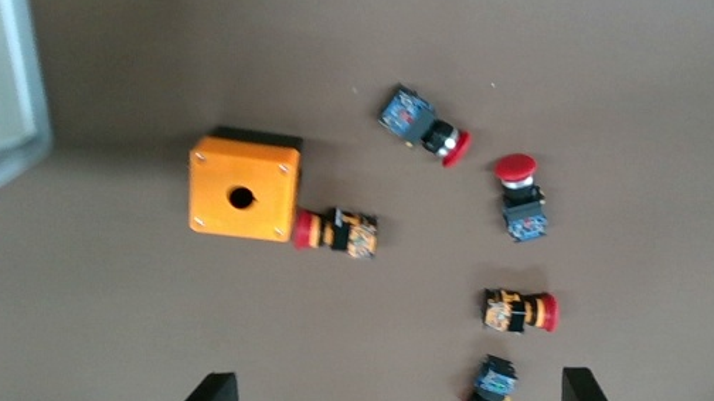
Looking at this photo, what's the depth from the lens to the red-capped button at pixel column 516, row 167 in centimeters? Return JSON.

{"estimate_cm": 49.4}

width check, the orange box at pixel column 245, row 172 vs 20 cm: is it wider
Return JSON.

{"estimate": false}

